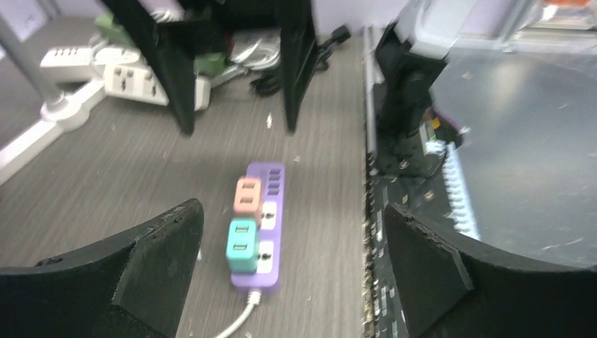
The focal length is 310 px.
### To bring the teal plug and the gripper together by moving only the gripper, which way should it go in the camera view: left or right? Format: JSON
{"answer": "left"}

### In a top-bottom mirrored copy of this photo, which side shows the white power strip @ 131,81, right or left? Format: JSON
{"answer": "left"}

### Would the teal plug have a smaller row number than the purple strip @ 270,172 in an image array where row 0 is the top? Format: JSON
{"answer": "no"}

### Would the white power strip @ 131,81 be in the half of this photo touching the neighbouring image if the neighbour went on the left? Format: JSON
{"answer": "yes"}

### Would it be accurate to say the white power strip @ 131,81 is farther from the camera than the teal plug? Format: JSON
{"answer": "yes"}

